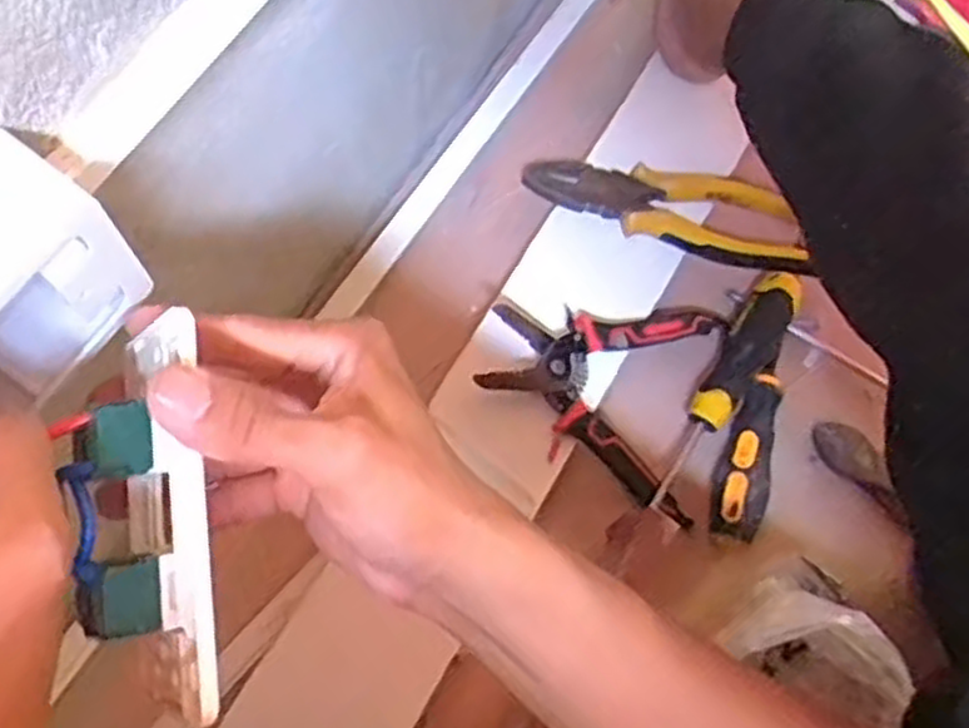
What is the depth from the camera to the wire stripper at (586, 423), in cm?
55.1
